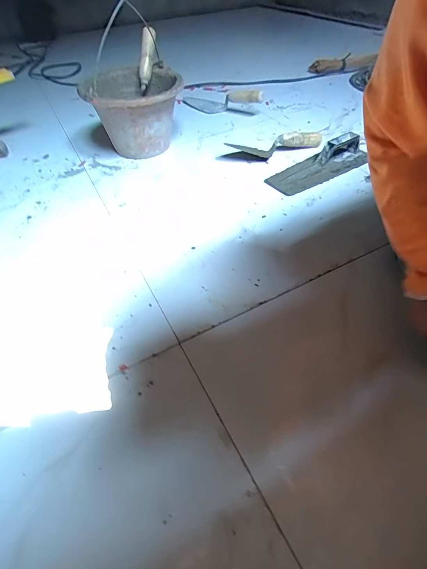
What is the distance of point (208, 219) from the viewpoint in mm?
670

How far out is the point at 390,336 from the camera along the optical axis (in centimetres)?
45.1

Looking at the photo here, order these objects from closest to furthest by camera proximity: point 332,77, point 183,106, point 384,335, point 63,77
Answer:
point 384,335 → point 183,106 → point 332,77 → point 63,77

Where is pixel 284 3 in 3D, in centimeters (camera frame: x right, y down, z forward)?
(48.5, -191.2, 211.4)

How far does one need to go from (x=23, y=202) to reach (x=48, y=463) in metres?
0.609

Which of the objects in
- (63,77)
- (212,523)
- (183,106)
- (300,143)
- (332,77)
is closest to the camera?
(212,523)

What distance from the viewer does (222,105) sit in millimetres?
1087

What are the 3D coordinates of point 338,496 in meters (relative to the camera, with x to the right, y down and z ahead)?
(0.137, 0.233, 0.342)

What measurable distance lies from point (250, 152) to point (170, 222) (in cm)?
32.6

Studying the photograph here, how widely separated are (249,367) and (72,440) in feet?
0.803

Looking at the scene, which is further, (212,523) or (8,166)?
(8,166)

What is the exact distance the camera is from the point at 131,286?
549 mm

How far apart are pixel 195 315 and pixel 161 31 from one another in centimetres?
256.3

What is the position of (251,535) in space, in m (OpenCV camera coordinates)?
(0.039, 0.257, 0.317)

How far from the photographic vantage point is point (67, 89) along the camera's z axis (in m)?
1.383

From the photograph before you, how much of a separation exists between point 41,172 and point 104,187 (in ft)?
0.715

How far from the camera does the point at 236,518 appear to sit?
0.327 metres

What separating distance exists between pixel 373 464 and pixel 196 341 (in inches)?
10.59

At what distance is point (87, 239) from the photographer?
634mm

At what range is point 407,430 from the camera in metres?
0.377

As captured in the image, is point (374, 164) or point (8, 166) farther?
point (8, 166)

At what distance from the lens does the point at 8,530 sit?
12.74 inches
